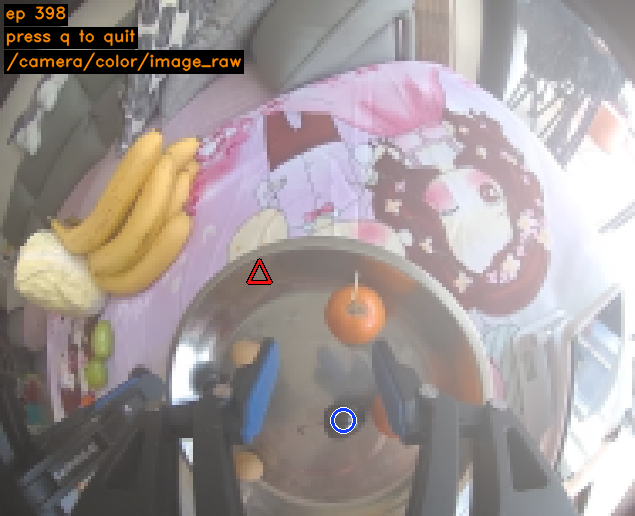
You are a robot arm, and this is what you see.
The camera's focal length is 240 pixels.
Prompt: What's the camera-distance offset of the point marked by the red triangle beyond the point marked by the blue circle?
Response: 4.0 cm.

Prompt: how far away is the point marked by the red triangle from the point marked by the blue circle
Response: 11.8 cm.

